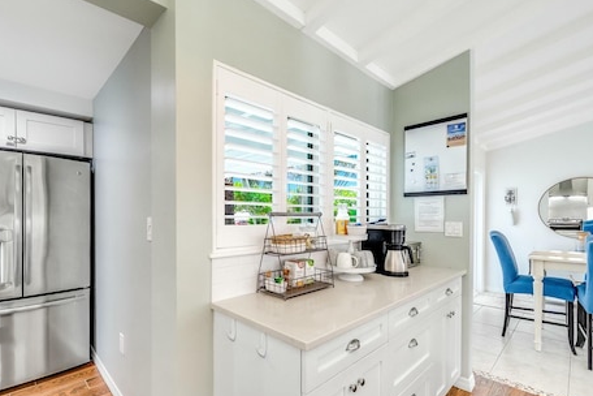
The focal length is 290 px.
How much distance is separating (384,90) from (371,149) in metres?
0.58

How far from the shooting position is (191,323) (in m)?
1.25

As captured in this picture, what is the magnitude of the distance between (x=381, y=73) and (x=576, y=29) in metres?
1.41

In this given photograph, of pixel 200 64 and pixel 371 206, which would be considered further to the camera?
pixel 371 206

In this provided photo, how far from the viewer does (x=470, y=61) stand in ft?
7.95

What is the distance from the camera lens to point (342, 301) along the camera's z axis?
1.44 m

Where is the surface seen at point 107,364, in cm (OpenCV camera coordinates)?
(-150, 131, 208)

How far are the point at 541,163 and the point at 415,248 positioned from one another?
3788 mm

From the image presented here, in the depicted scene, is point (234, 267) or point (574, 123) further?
point (574, 123)

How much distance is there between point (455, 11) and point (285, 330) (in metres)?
2.23

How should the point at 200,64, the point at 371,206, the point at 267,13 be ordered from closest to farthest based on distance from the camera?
1. the point at 200,64
2. the point at 267,13
3. the point at 371,206

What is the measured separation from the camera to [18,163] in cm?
204

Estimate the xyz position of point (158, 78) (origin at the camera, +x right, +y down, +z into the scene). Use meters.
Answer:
(-0.68, -0.57, 1.37)

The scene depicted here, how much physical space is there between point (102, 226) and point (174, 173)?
1490mm

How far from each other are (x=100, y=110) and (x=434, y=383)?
3136mm

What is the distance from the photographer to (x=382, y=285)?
70.3 inches

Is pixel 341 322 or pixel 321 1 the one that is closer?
pixel 341 322

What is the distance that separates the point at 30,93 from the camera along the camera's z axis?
2109 mm

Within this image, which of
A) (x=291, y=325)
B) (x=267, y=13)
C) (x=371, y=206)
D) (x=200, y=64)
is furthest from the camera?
(x=371, y=206)

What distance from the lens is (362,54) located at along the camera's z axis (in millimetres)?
2303

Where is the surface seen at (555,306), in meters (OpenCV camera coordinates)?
(3.62, 1.57, 4.55)

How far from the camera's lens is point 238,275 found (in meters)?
1.46

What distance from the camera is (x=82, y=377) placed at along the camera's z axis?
7.06 feet
